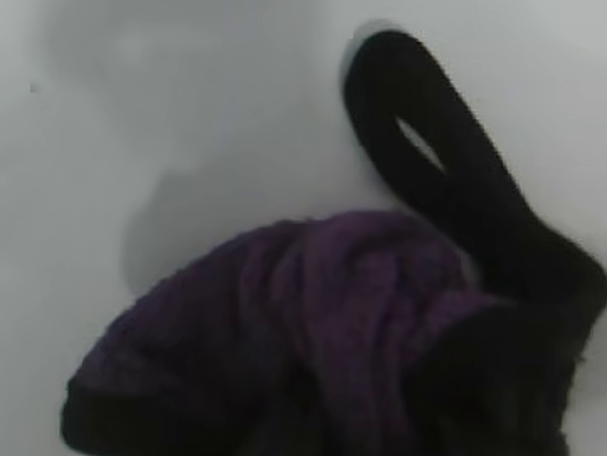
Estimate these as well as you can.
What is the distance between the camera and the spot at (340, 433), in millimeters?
98 millimeters
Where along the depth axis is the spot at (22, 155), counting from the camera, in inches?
6.3 inches
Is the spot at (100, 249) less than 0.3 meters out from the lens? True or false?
True
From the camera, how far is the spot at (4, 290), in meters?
0.159 meters
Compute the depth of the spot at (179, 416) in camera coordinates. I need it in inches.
4.9 inches
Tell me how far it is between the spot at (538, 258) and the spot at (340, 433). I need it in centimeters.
5.0 centimeters
